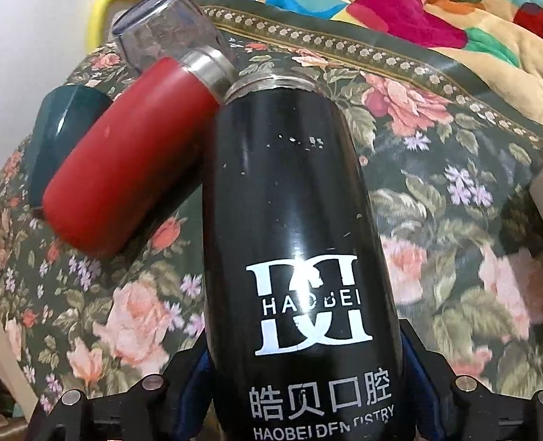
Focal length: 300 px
Input: From this vantage point, how far off is point (x=197, y=132)? No need to be exact.
Output: 145 mm.
Input: Let me know the depth of point (x=456, y=225). No need to be exact.
Output: 123 mm.
Input: Estimate the real-world distance between point (x=146, y=203) and point (x=197, y=132). No need to be exact.
Output: 46 mm.
Input: hey which is further back, point (x=302, y=32) or point (x=223, y=338)
Output: Point (x=302, y=32).
Input: I'm trying to tell which is farther from the camera, point (x=146, y=203) or point (x=73, y=195).
Output: Point (x=146, y=203).
